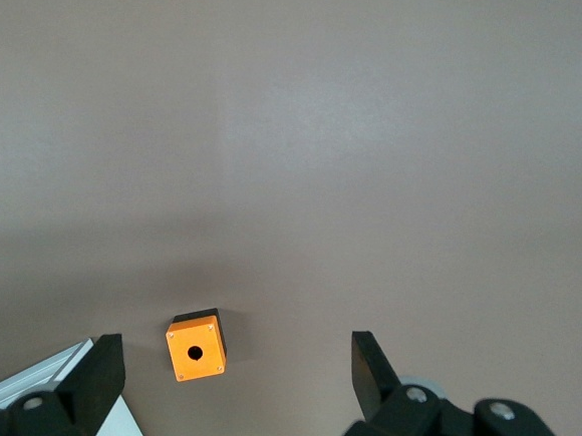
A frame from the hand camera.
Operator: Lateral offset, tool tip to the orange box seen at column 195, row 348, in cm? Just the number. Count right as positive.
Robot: -8.6
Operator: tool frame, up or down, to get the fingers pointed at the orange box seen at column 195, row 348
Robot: down
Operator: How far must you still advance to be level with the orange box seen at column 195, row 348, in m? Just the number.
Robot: 0.387
